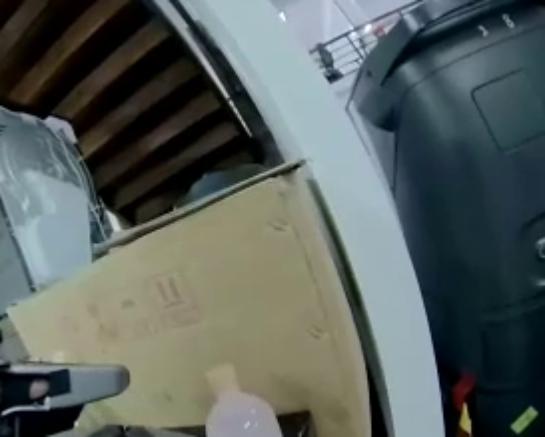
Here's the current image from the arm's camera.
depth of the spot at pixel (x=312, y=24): 6156 millimetres
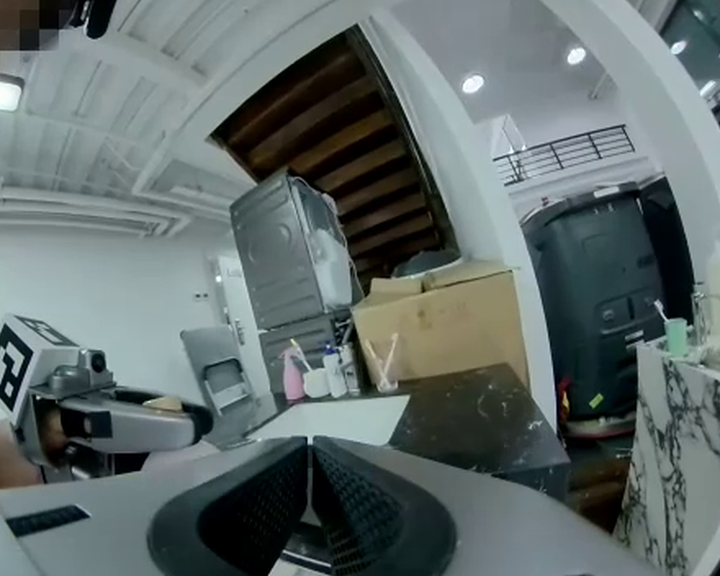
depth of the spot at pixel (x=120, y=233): 1795 millimetres
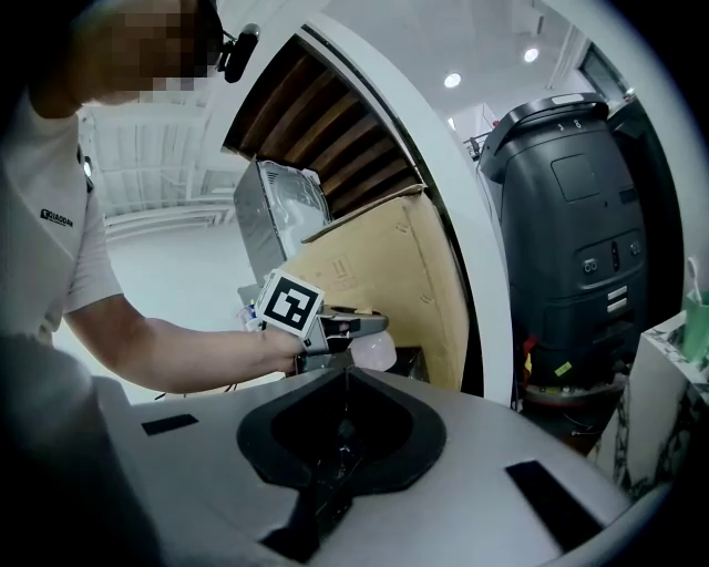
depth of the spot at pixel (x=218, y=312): 2013 millimetres
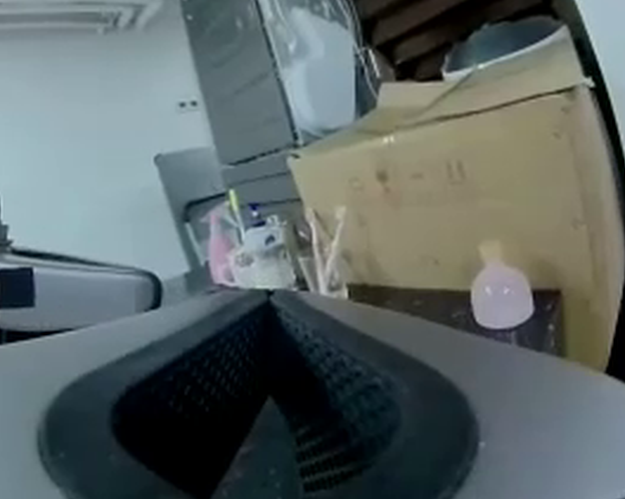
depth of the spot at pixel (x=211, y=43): 1159 millimetres
